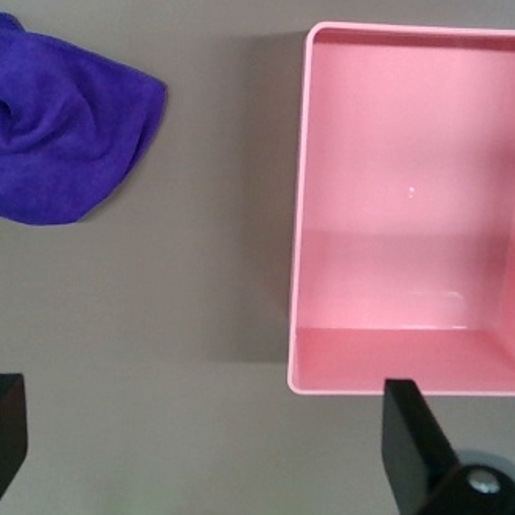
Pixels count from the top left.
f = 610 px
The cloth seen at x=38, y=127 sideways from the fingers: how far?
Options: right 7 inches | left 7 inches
left 7 inches
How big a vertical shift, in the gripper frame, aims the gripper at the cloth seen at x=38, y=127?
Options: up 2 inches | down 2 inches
up 2 inches
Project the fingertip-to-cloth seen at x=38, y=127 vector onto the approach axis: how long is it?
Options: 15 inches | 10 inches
15 inches
